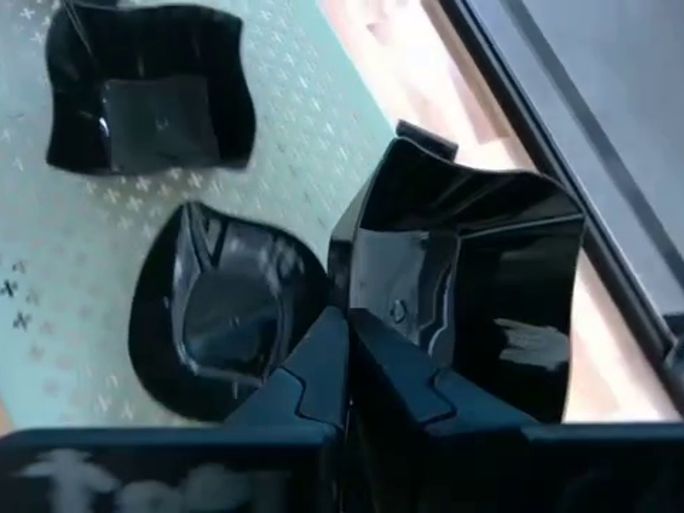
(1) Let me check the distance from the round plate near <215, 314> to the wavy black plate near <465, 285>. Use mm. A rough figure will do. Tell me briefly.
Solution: 103 mm or so.
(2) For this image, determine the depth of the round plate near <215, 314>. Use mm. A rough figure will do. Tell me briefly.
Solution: About 193 mm.
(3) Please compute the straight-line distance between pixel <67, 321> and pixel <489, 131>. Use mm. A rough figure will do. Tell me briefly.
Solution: Approximately 420 mm.
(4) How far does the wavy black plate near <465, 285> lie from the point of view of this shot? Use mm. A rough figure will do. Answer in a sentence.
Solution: The depth is 149 mm.
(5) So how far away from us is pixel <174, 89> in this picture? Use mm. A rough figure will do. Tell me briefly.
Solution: Around 237 mm.
